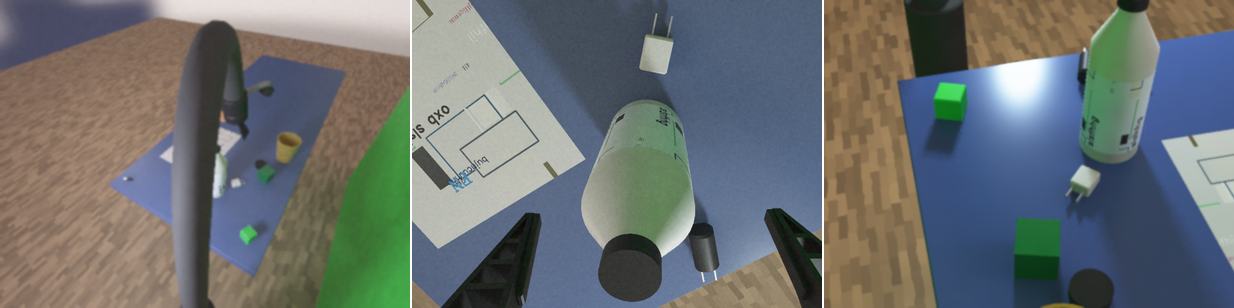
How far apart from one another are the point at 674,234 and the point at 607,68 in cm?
18.3

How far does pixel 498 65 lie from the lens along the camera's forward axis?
35.5 centimetres

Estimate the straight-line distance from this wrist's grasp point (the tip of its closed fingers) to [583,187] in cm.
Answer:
28.1

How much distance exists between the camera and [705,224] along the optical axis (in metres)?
0.387

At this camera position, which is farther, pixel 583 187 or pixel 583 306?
pixel 583 306

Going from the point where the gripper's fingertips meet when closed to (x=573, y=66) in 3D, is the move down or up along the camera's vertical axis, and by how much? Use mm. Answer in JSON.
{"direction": "up", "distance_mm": 96}

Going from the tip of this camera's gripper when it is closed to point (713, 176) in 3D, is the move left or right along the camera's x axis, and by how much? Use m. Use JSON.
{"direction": "right", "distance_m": 0.082}

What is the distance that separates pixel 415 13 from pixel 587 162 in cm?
20.3

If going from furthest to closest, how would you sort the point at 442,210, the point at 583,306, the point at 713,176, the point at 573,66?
the point at 583,306, the point at 442,210, the point at 713,176, the point at 573,66

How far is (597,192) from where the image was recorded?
223 mm

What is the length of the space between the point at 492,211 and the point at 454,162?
64mm

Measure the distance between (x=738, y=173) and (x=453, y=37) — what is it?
290 millimetres

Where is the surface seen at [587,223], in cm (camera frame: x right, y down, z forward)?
(-1.7, 4.2, 23.3)

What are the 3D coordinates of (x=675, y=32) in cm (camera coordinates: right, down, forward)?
(4.9, -10.2, 32.8)

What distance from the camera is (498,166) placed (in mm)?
394

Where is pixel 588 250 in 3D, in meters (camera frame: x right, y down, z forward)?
(-0.031, 0.104, 0.421)

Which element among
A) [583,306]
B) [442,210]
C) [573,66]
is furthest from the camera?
[583,306]

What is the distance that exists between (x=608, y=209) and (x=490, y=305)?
0.120m

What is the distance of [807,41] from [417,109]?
1.177ft

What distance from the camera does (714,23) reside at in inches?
12.68

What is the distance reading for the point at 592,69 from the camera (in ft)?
1.140

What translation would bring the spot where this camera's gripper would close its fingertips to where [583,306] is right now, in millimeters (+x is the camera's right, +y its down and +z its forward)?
(-49, 159, 336)

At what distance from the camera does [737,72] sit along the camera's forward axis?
335mm

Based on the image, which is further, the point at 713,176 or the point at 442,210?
the point at 442,210

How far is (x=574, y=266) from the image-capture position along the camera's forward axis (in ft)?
1.414

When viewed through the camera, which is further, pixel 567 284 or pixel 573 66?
pixel 567 284

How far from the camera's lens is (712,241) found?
37.3 cm
